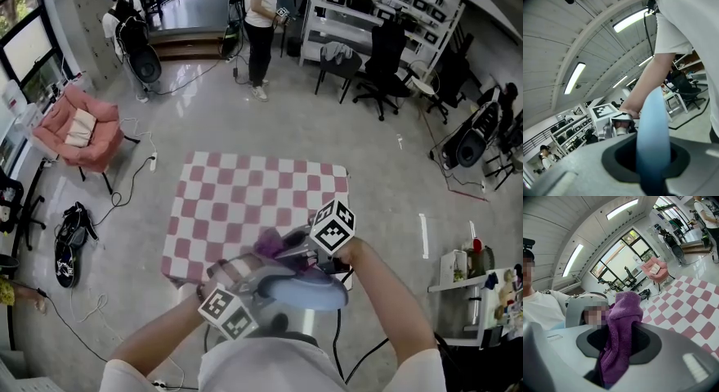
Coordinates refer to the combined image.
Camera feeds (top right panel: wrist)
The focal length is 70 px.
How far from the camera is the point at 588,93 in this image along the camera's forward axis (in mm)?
4087

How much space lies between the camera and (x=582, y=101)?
4.032 m

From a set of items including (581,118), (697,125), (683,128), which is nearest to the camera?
(697,125)

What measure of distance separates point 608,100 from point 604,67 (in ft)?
10.051

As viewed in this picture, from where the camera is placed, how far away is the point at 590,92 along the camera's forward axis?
4037 mm

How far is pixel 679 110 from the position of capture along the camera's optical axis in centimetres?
162.9

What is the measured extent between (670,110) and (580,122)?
3.850 metres

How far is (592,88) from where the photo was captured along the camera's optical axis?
3931 millimetres

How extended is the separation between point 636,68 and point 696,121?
16.074 feet

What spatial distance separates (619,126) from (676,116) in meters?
2.235

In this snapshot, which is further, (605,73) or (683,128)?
(605,73)

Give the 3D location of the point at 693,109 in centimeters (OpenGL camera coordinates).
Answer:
(198.6, -32.0, -115.1)

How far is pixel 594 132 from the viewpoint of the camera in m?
2.811

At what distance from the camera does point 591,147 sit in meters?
0.055

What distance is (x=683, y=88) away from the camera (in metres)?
1.339

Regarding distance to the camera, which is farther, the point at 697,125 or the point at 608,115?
the point at 697,125

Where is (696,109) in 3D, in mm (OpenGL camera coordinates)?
(1985, -306, -1046)
